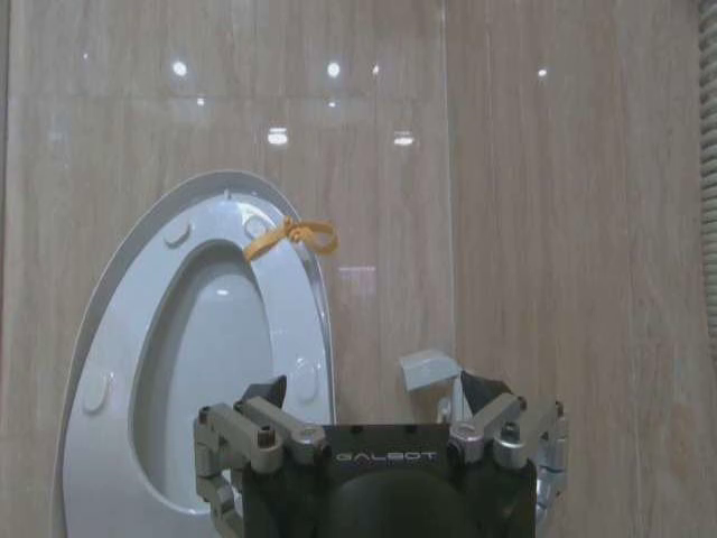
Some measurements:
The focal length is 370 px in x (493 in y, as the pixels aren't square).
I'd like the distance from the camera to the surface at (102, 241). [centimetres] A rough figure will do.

Its depth is about 87 centimetres.

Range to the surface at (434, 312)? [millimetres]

Roughly 928 millimetres from the viewpoint.

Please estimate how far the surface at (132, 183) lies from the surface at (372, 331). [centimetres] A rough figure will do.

Roughly 66 centimetres in a straight line.

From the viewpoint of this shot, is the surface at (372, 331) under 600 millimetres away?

no

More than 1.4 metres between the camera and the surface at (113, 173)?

no

